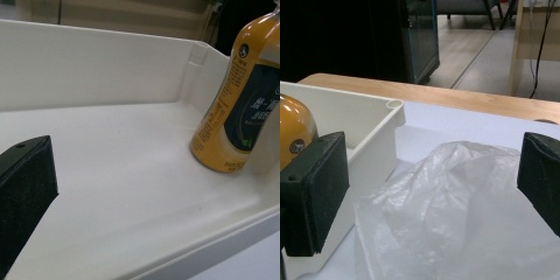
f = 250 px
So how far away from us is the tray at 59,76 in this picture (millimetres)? ~259 millimeters
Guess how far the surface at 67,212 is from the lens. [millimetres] ~184 millimeters
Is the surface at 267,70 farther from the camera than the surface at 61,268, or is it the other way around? The surface at 267,70
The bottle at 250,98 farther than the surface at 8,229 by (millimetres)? ~136 millimeters
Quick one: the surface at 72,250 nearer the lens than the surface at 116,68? Yes
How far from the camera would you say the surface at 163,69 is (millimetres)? ~309 millimeters
